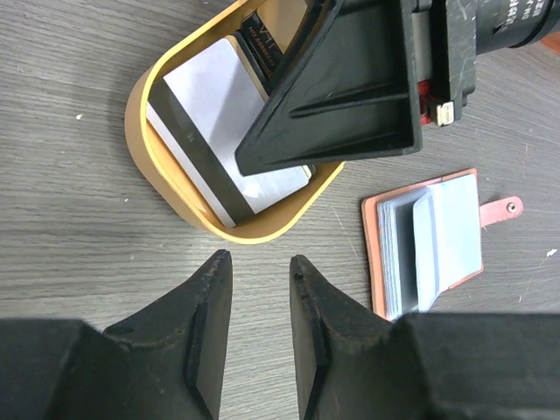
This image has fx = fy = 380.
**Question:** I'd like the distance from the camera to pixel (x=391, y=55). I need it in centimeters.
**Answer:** Maybe 14.8cm.

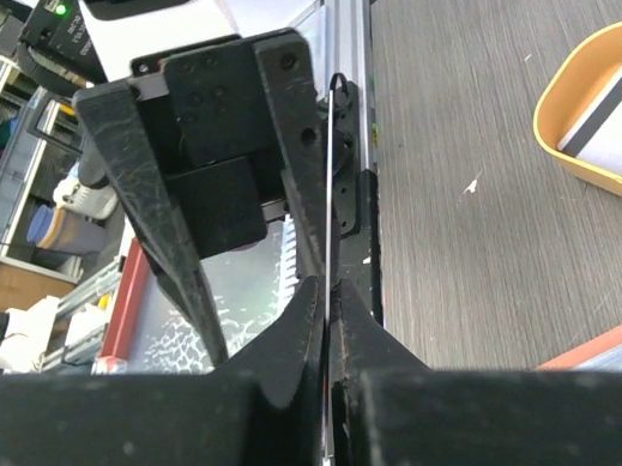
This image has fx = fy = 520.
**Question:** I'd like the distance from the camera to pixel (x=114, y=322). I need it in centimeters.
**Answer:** Maybe 79.2cm.

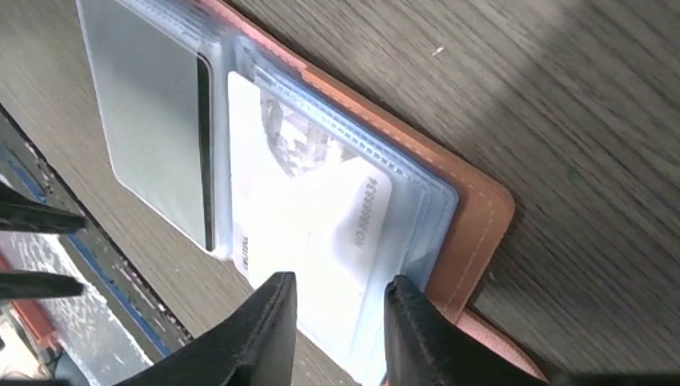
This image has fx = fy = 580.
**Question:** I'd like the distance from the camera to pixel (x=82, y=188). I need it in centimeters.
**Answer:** Maybe 34.6cm.

